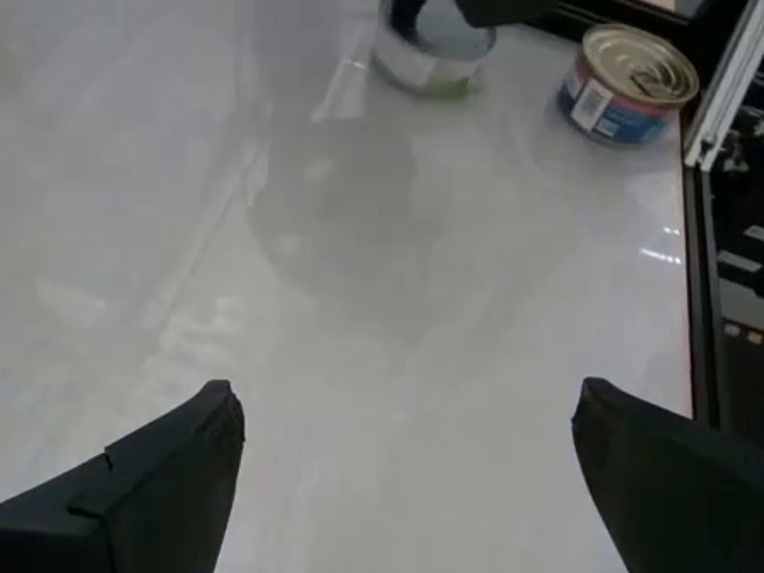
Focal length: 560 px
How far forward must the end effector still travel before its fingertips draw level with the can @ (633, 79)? 30.9 centimetres or so.
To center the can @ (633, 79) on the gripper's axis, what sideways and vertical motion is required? It's 17.7 centimetres to the right and 7.7 centimetres up.
